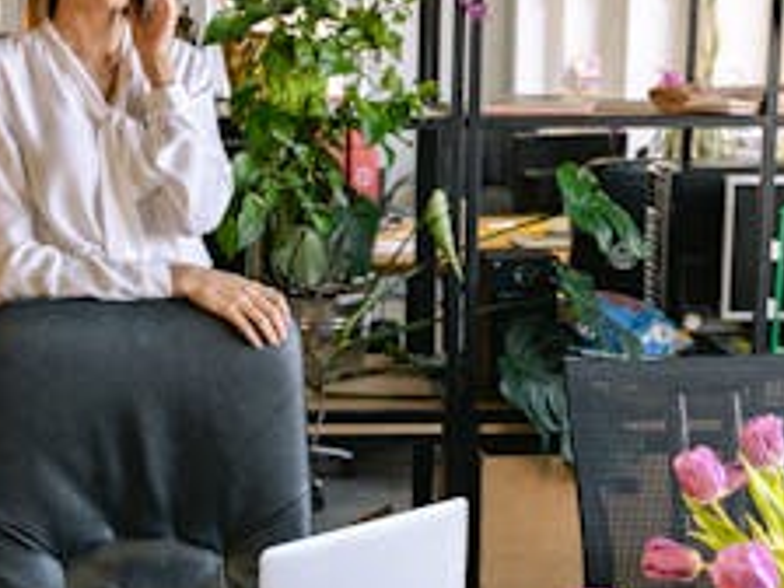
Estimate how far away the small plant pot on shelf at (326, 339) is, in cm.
337.3
